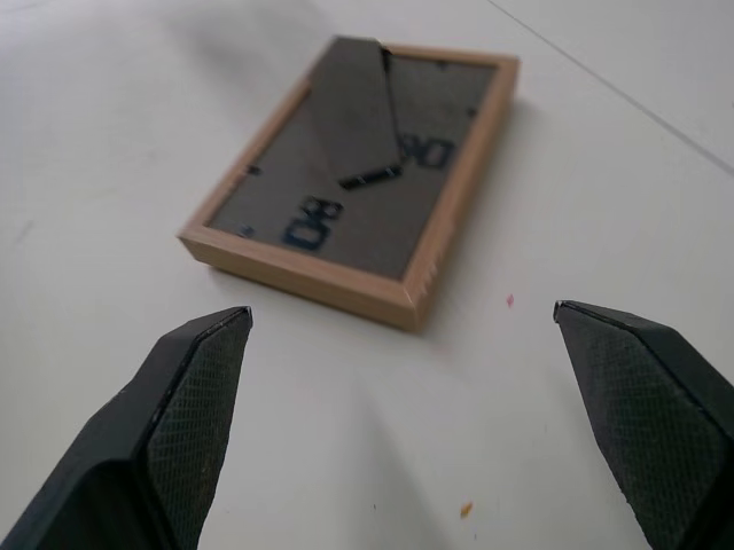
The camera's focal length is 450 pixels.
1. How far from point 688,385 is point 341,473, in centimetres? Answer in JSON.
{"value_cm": 11.6}
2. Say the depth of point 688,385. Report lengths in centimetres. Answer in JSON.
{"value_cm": 6.4}
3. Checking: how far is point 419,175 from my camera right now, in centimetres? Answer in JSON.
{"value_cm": 19.9}
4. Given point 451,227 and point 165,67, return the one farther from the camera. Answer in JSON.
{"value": "point 165,67"}
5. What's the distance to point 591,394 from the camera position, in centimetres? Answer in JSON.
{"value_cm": 8.8}
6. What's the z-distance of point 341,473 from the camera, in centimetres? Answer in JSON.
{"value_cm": 15.3}
